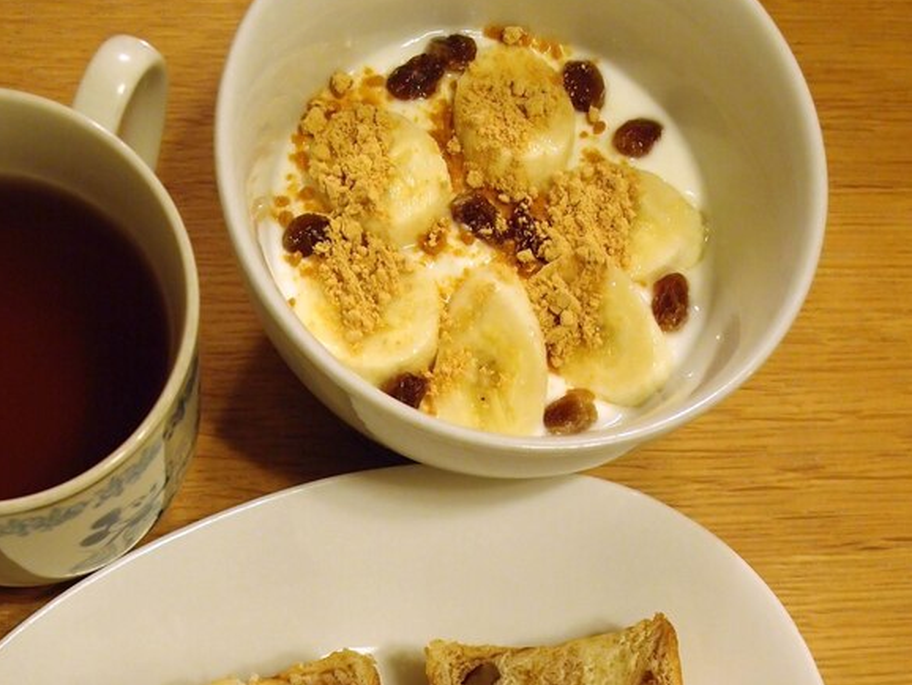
[request] What's the depth to the banana slice at pixel (489,357)? A rough figure will do. Tell me briefly.
[reply] The depth is 38cm.
[request] Out of the mug handle and the spot at (527,614), which is closer in? Tell me briefly.
[reply] The mug handle is in front.
[request] What's the distance between the spot at (696,355) and the mug handle at pixel (127,93)? A rough figure will do. Tell me briefly.
[reply] Close to 13cm.
[request] Looking at this photo, is the spot at (139,390) or the spot at (775,545) farther from where the picture was taken? Tell me briefly.
[reply] The spot at (775,545) lies farther out.
[request] Quick one: depth of the spot at (696,355)? A rough figure will do. Tell me briefly.
[reply] 38cm, roughly.
[request] what's the real distance the banana slice at pixel (489,357) to the spot at (775,545)
A rough figure will do. Tell me briefly.
[reply] I get 9cm.
